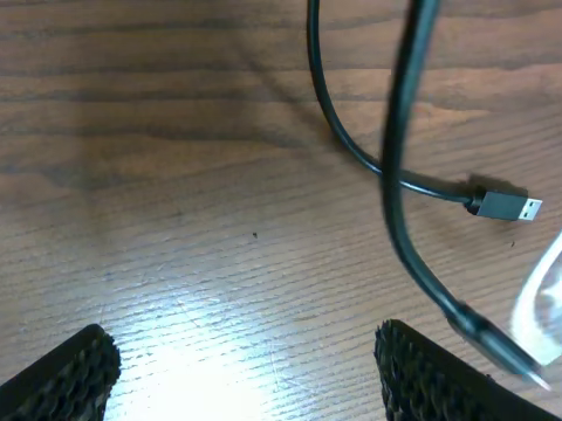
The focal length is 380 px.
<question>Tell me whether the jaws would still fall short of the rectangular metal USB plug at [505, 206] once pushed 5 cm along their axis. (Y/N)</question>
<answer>Y</answer>
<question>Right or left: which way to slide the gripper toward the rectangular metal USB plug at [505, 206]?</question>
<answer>Looks like right.</answer>
